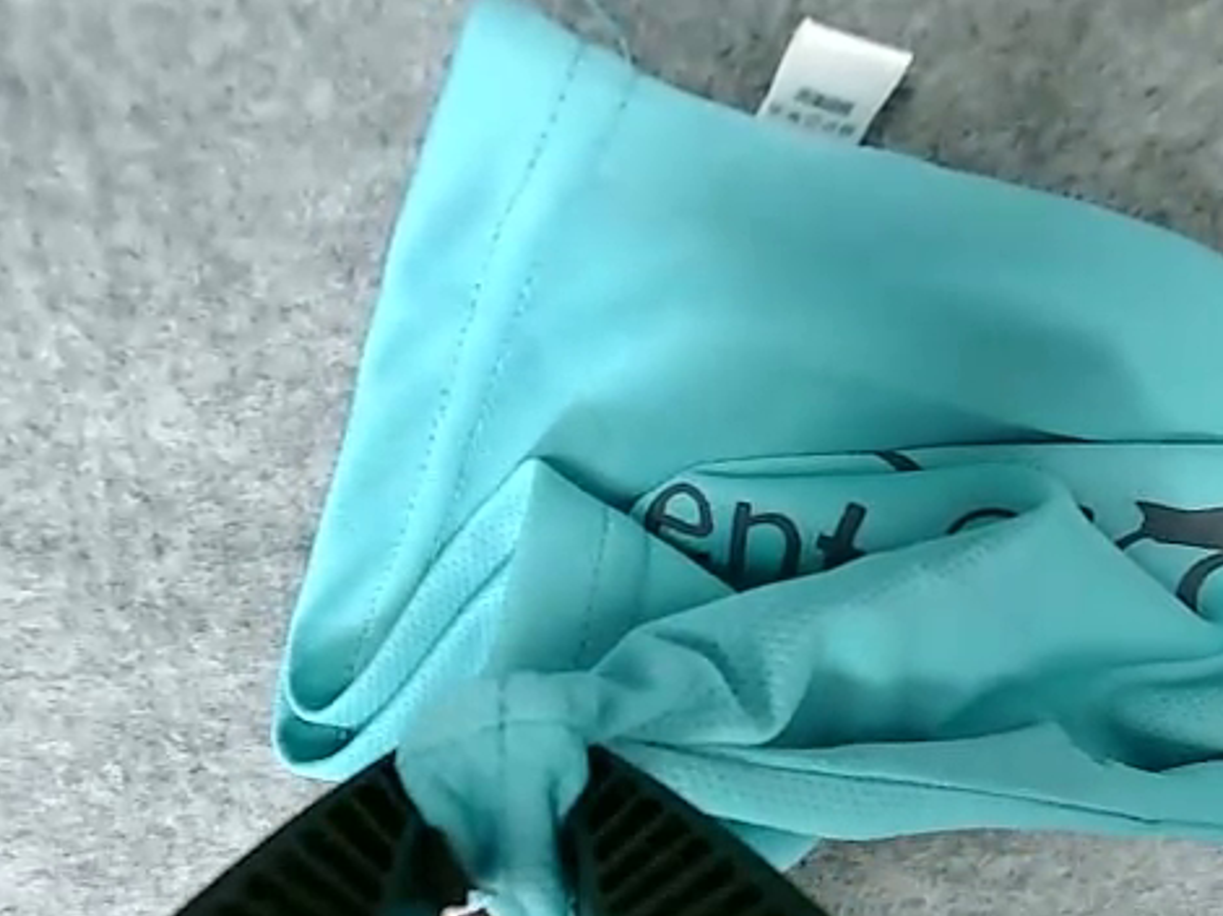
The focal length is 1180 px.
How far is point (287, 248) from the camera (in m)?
0.156
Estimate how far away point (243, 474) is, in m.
0.178
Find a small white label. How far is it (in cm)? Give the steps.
Pixel: (828, 79)
Edge pixels: (779, 67), (886, 101)
Size in the image = √((886 − 779)² + (101 − 67)²) = 112 px
Physical size ≈ 1.3 cm
Distance = focal length × physical size / size in the image = 1180 × 1.3 / 112 = 13.7 cm
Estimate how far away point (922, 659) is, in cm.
17.1
